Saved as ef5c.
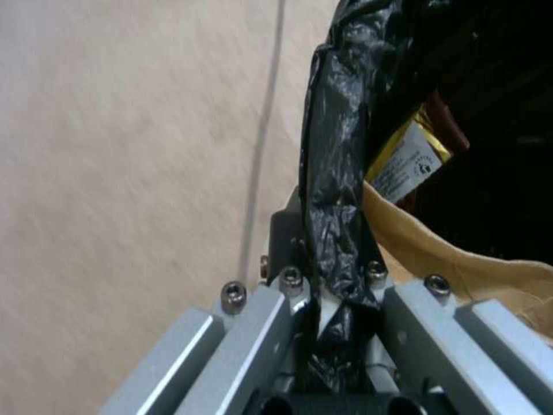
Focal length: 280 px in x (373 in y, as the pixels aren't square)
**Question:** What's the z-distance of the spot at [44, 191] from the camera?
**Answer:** approximately 0.493 m

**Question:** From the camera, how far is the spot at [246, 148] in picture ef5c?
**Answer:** approximately 0.553 m

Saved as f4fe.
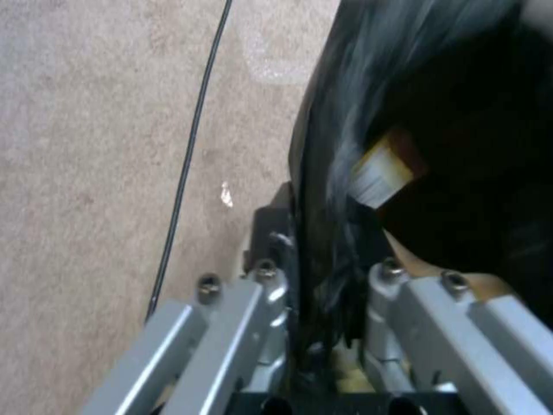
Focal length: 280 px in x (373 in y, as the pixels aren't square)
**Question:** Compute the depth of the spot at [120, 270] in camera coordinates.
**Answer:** approximately 0.344 m

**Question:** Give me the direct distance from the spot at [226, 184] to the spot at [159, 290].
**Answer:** approximately 0.140 m

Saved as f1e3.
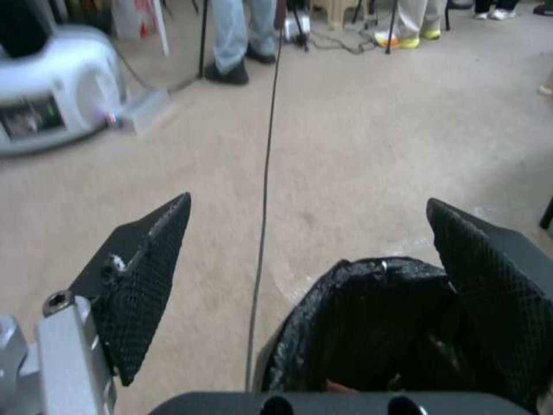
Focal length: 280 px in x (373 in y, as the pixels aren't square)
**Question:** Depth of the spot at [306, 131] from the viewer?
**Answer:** approximately 1.015 m

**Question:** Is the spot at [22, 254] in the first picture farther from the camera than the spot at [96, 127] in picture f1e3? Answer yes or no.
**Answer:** no

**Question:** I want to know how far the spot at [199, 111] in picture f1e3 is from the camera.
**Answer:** approximately 1.159 m

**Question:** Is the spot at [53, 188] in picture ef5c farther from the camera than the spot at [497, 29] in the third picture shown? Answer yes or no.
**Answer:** no

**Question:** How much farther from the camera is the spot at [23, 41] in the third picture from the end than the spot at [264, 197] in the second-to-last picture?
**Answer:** 0.223 m

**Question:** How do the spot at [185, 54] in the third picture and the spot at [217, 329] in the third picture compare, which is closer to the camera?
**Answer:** the spot at [217, 329] in the third picture

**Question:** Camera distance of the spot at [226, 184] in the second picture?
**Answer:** approximately 0.410 m

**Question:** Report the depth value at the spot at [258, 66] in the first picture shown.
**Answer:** approximately 0.645 m

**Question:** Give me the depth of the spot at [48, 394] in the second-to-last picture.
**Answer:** approximately 0.297 m

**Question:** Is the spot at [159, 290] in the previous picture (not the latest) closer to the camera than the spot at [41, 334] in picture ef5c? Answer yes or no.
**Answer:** yes

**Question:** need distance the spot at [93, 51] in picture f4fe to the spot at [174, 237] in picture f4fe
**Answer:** approximately 0.256 m

